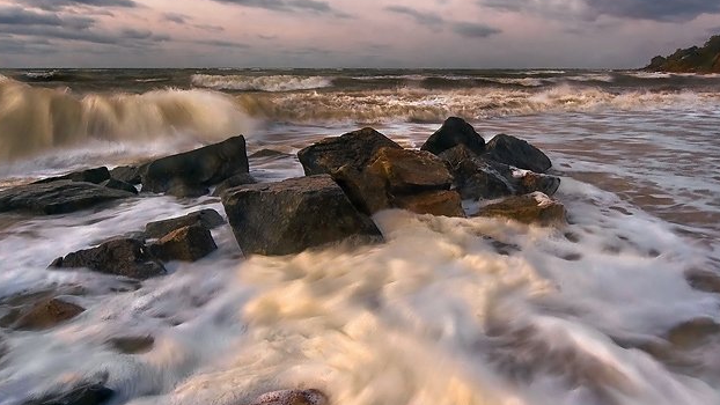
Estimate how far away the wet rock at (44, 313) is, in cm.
261.3
